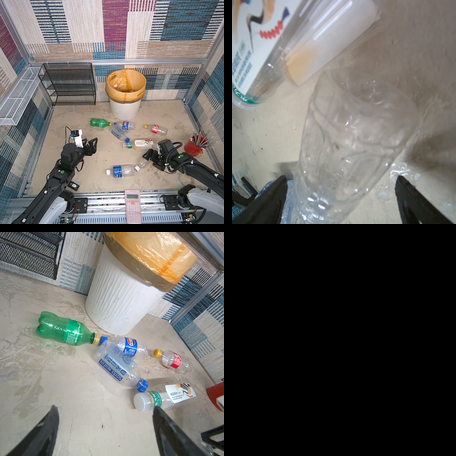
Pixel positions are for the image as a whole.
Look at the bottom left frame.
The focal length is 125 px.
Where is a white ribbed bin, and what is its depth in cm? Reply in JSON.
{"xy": [119, 299], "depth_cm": 36.9}
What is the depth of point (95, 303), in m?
0.421
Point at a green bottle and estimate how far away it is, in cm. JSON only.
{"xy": [63, 330], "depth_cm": 30.2}
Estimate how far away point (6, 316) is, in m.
0.312
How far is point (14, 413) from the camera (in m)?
0.210
